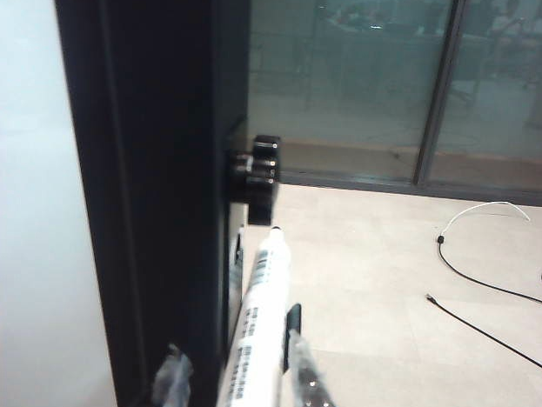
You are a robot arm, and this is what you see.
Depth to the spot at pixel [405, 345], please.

The camera is 123.8 centimeters from the spot at pixel [405, 345].

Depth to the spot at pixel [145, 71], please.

The camera is 7.3 centimeters from the spot at pixel [145, 71].

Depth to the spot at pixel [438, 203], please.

The camera is 219.0 centimeters from the spot at pixel [438, 203].

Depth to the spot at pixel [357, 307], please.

The camera is 138.0 centimeters from the spot at pixel [357, 307].

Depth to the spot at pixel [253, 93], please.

The camera is 203.7 centimeters from the spot at pixel [253, 93].

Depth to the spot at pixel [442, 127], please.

The camera is 206.6 centimeters from the spot at pixel [442, 127].

